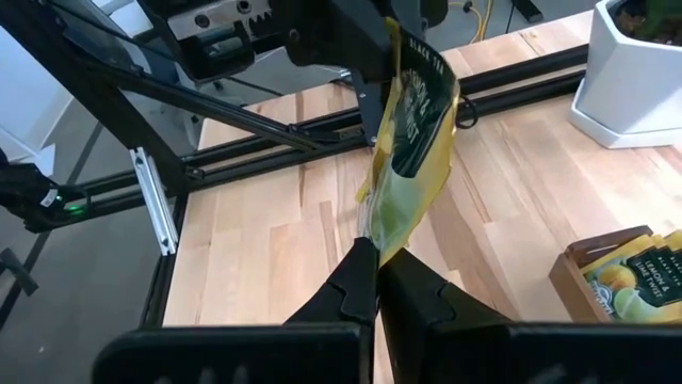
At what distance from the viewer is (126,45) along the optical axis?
0.413 m

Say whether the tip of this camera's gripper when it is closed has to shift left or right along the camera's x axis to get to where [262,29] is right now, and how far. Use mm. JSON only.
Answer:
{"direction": "left", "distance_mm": 51}

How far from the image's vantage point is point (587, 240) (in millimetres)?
296

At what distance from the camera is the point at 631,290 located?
28.0 cm

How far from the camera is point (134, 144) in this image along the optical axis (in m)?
0.466

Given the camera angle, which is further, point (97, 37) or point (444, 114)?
point (97, 37)

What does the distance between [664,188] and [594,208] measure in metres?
0.078

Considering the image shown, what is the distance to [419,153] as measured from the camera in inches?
3.46

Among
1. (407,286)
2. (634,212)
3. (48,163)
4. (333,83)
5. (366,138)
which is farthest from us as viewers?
(48,163)

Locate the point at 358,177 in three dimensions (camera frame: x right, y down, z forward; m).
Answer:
(0.018, -0.021, 0.493)

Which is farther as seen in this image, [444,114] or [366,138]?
[366,138]

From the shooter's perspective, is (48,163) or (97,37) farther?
(48,163)

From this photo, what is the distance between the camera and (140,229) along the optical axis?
175.8cm

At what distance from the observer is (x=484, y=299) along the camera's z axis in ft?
1.161

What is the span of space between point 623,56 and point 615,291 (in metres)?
0.236

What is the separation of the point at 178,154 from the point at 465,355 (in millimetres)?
674

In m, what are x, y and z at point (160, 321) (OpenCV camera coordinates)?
(-0.230, 0.160, 0.426)

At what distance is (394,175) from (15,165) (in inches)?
24.87

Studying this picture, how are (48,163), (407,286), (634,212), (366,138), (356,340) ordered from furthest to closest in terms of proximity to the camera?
(48,163) → (366,138) → (634,212) → (407,286) → (356,340)

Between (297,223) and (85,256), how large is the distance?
1806 millimetres

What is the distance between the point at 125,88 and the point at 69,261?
1827 millimetres

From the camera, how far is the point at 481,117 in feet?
1.665

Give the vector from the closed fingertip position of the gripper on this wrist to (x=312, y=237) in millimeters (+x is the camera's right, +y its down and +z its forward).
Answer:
(-53, 39, 339)

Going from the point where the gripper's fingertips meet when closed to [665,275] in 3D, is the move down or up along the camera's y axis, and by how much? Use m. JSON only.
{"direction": "down", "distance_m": 0.047}

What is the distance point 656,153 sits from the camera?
0.408 meters

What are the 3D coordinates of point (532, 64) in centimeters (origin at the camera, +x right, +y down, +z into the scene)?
(28.4, -19.5, 52.4)

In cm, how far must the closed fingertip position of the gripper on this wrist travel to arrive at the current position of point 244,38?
12.9
